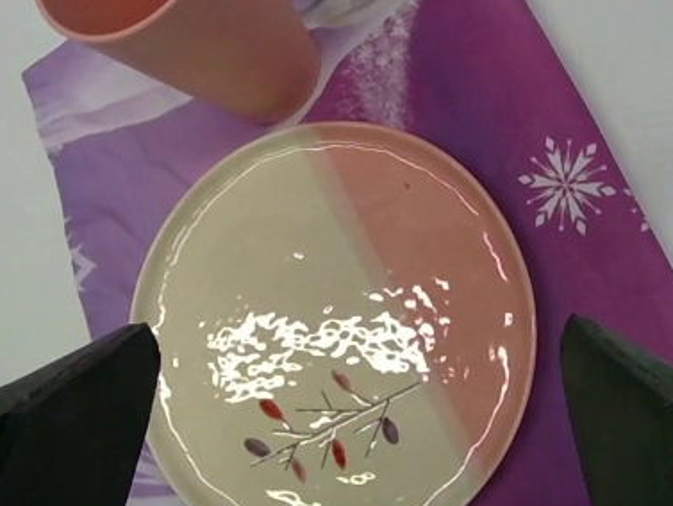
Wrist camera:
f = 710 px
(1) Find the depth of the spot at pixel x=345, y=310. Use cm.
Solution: about 34cm
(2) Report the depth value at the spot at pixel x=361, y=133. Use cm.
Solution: about 35cm
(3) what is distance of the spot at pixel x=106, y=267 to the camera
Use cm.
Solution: about 40cm
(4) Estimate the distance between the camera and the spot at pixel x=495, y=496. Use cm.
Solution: about 30cm
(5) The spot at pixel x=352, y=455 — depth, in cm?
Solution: about 32cm
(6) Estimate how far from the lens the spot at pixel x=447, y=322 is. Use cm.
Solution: about 32cm
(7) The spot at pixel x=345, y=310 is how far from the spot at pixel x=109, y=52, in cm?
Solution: about 15cm
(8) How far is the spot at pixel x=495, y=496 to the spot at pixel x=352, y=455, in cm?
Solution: about 7cm
